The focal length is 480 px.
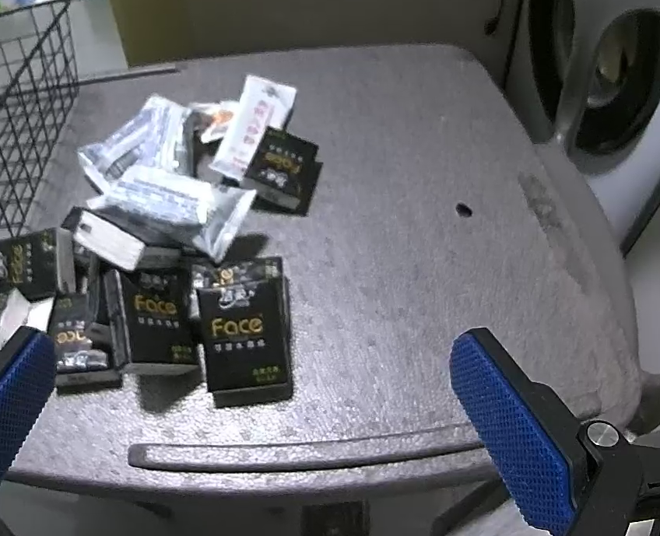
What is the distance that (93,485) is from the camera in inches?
10.07

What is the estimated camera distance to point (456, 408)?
30.6 cm

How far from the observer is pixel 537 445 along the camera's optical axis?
7.7 centimetres

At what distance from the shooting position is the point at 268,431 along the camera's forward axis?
28.6 cm

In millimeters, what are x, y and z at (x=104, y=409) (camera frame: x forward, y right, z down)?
(280, -142, 97)

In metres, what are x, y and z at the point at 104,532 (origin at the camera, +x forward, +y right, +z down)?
(0.759, -0.404, 0.535)

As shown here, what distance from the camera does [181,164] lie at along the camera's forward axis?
1.224 ft

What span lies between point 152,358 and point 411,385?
6.55 inches

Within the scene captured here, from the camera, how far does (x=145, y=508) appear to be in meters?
0.799

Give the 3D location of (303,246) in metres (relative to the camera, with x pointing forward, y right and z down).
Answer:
(0.371, -0.020, -0.016)

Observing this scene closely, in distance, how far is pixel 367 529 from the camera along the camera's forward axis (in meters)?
0.801

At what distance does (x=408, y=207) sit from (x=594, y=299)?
18.1 cm

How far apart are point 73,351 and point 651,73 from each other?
75.5cm

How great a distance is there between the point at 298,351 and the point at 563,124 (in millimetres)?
438

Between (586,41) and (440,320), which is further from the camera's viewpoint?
(586,41)

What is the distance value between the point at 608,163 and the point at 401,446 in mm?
573

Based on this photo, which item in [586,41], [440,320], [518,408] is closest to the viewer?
[518,408]

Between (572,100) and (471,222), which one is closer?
(471,222)

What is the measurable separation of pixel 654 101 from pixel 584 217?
26.1 cm

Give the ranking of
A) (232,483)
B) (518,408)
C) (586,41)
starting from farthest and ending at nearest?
(586,41), (232,483), (518,408)

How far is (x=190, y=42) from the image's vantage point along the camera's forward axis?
920 mm

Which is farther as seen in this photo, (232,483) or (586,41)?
(586,41)

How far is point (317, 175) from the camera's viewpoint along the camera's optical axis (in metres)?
0.417
